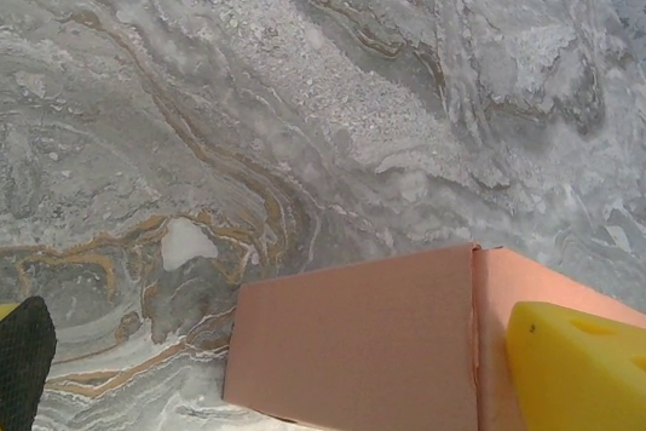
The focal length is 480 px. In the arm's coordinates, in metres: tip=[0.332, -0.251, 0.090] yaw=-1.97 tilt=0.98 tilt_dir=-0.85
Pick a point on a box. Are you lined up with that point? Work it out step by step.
Box: at (356, 346)
Spot straight below the gripper: (142, 338)
Offset right in the image ≈ 0.032 m
Offset up in the image ≈ -0.003 m
Image right, in the arm's axes = (cos(yaw), sin(yaw)) = (cos(-1.97), sin(-1.97)) = (-0.389, -0.921)
Image up, in the arm's axes = (-sin(yaw), cos(yaw)) = (0.921, -0.389)
Move = offset right × image right + offset up × image up = 0.032 × (-0.389, -0.921) + (-0.003) × (0.921, -0.389) = (-0.015, -0.028) m
Target = tip + move = (0.332, -0.251) + (-0.015, -0.028) = (0.317, -0.279) m
Distance to move = √((-0.015)² + (-0.028)²) = 0.032 m
Lined up (within 0.02 m)? 0.032 ≥ 0.02, so no
